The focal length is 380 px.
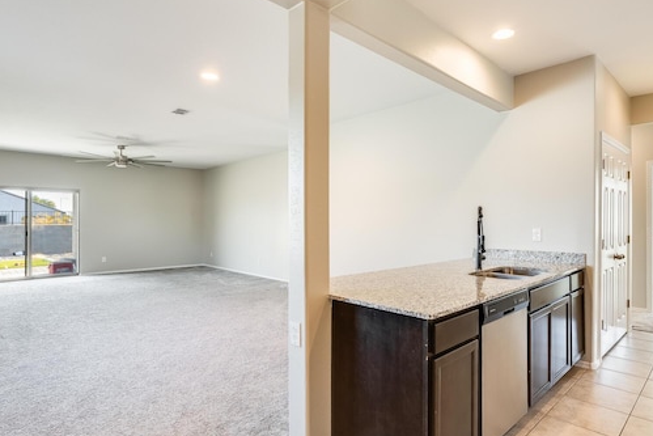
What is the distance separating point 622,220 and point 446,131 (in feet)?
6.84

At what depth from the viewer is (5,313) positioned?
18.8 feet

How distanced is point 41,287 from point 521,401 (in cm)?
865

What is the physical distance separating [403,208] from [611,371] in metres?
2.54

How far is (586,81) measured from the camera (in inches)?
124

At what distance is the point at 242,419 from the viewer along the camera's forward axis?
8.44 feet

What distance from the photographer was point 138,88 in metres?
4.28

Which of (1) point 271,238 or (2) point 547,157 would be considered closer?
(2) point 547,157

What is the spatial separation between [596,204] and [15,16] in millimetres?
4632

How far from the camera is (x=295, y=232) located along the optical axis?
204 cm

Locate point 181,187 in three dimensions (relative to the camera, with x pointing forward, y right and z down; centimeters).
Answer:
(1064, -387, -81)

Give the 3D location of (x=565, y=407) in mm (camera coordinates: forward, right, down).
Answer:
(2530, 1665, 1316)

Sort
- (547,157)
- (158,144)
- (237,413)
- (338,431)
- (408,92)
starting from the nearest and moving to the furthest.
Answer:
(338,431) → (237,413) → (547,157) → (408,92) → (158,144)

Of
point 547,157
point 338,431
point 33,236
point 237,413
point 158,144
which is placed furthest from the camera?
point 33,236

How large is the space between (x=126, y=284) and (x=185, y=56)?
591cm

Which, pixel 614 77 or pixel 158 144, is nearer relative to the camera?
pixel 614 77

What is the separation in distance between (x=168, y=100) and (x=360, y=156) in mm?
2429

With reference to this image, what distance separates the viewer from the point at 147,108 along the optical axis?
502 centimetres

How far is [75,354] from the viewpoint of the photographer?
12.9 ft

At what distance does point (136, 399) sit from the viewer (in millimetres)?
2904

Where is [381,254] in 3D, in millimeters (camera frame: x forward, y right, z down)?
(4840, 715, 468)

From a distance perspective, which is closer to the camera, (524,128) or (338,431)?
(338,431)

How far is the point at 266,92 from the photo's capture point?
14.3 ft
